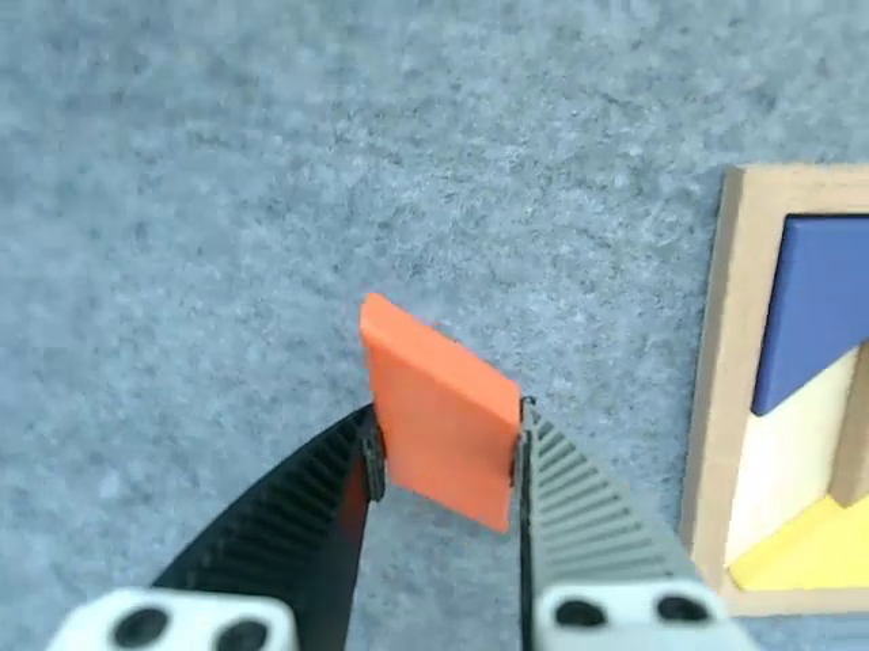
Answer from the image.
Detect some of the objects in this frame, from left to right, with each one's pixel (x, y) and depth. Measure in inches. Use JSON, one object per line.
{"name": "wooden puzzle tray", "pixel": [775, 518], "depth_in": 6.4}
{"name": "blue puzzle piece", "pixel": [819, 309], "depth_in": 5.4}
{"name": "yellow puzzle piece", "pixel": [824, 547], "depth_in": 6.2}

